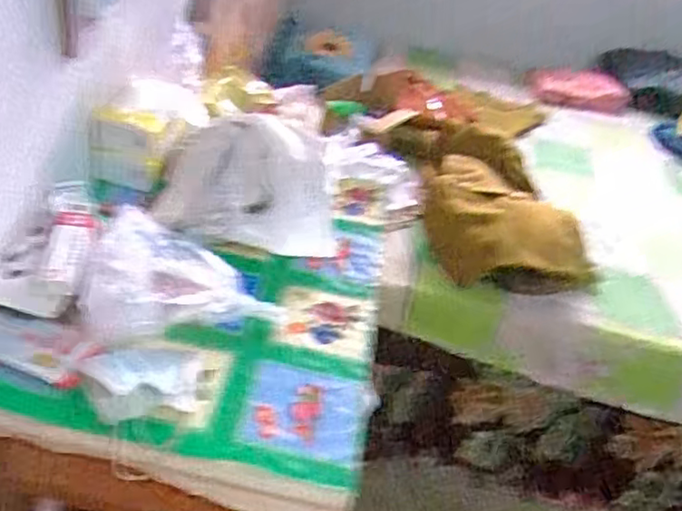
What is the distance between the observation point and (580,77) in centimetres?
193.6

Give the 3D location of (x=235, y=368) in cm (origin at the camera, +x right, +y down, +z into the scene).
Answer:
(-12.2, 13.0, 72.8)

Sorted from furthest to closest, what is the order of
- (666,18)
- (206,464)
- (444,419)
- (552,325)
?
(666,18)
(444,419)
(552,325)
(206,464)

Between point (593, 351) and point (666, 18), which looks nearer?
point (593, 351)

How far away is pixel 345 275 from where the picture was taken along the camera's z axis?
35.73 inches

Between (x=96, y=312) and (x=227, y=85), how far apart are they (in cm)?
81.9

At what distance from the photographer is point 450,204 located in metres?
1.337

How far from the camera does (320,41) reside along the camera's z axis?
6.007 feet

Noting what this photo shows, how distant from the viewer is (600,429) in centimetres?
136.1

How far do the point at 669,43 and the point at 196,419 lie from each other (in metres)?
1.812

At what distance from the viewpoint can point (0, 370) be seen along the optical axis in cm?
66.5

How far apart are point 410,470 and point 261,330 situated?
82.6 centimetres

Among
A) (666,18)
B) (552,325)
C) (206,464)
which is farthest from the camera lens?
(666,18)

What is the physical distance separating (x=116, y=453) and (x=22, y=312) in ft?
0.642

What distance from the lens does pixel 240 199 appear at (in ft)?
3.065

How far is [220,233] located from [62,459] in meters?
0.353

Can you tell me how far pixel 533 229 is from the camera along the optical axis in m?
1.279

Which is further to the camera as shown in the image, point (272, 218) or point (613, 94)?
point (613, 94)

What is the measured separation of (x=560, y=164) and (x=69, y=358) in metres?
1.481

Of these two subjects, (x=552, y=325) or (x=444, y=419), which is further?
(x=444, y=419)

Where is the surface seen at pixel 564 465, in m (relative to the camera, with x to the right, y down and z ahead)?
(0.487, 0.459, 1.426)

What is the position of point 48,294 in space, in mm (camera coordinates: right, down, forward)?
(-331, 44, 701)

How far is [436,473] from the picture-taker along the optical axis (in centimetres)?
147.6
